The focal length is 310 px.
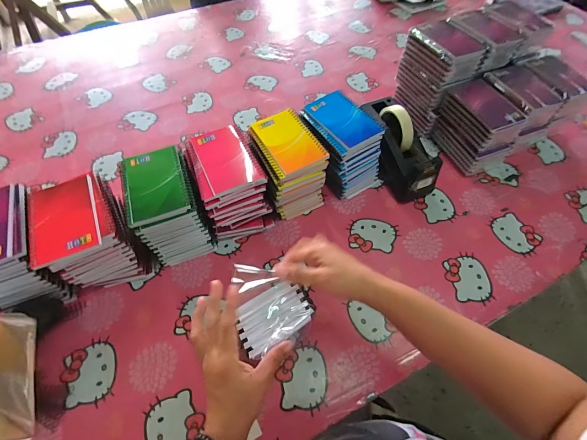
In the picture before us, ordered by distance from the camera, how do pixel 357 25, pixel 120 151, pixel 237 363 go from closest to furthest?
1. pixel 237 363
2. pixel 120 151
3. pixel 357 25

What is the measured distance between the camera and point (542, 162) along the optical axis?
646 millimetres

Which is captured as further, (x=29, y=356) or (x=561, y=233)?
(x=561, y=233)

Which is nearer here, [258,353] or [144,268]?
[258,353]

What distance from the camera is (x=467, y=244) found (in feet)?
1.802

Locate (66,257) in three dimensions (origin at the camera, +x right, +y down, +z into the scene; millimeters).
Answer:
(-300, 50, 416)

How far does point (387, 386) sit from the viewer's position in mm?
437

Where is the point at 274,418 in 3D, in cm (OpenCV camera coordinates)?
(-2.6, 26.9, 42.3)

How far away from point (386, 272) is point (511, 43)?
53.7 cm

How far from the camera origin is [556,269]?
1.732ft

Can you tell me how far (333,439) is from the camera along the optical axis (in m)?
0.341

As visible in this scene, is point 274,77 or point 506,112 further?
point 274,77

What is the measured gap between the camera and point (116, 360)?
466mm

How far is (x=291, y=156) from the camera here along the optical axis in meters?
0.502

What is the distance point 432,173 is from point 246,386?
0.459 m

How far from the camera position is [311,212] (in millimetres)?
592

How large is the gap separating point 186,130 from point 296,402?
1.978ft

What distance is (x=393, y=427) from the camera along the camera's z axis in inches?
14.06

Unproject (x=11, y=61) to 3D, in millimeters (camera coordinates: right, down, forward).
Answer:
(-797, -448, 879)

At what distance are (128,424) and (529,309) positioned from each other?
139.7cm

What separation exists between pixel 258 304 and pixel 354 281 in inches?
4.79

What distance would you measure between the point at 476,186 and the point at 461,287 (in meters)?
0.226

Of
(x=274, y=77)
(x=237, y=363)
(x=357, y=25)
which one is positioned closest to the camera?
(x=237, y=363)
